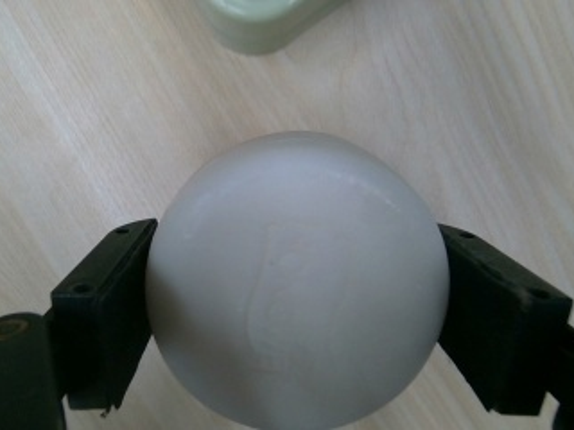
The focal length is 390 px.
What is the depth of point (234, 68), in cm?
14.3
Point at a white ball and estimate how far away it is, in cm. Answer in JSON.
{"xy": [298, 278], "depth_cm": 7.1}
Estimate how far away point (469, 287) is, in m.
0.077
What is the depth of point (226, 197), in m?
0.071
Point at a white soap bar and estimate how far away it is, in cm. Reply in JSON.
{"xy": [255, 25], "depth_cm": 11.2}
